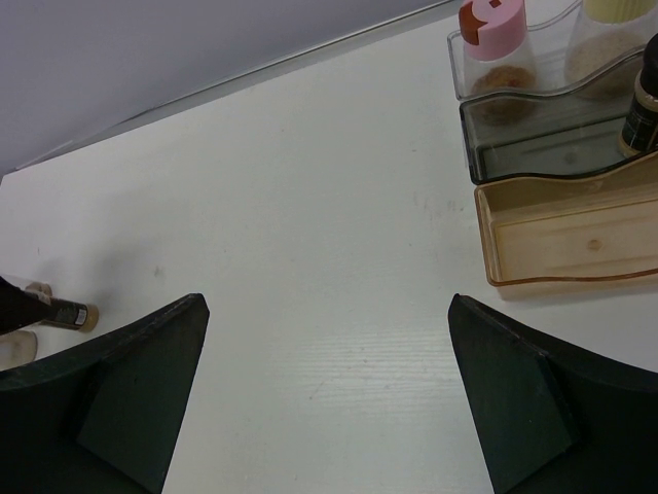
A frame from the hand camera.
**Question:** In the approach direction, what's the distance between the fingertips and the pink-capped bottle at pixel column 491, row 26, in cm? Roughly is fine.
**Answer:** Approx. 23 cm.

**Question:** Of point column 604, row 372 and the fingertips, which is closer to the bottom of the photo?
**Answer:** Point column 604, row 372.

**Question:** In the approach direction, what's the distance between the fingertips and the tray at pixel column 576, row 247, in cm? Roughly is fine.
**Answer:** Approx. 13 cm.

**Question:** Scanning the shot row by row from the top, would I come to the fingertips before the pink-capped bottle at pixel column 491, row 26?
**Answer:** No.

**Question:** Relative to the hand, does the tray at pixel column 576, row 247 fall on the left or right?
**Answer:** Right.

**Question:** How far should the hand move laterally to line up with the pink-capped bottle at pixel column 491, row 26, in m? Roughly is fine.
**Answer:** Right by 0.12 m.

